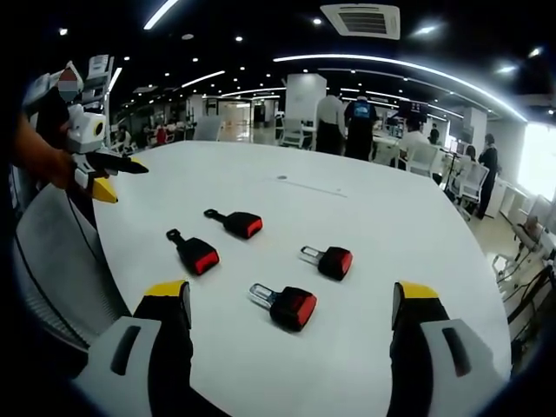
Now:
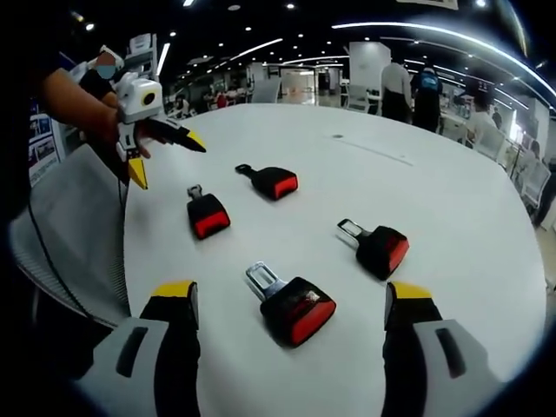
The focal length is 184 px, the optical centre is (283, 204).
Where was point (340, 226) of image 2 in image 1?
[302, 251]
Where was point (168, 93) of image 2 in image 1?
[112, 122]
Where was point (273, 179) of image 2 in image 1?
[244, 222]
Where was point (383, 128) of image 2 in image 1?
[321, 163]
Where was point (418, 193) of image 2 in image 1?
[354, 219]
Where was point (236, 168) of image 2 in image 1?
[205, 213]
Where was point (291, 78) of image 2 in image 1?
[228, 111]
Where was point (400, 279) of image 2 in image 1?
[351, 278]
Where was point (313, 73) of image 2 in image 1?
[249, 105]
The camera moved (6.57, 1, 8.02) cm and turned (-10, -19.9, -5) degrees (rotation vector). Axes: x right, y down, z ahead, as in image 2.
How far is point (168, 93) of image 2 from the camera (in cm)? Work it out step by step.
Same point in image 1: (112, 122)
Lens distortion: too large to triangulate
Depth by eye ~ 467.2 cm
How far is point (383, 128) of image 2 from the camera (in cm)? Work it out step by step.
Same point in image 1: (321, 163)
Lens distortion: too large to triangulate
Depth by eye ~ 70.6 cm
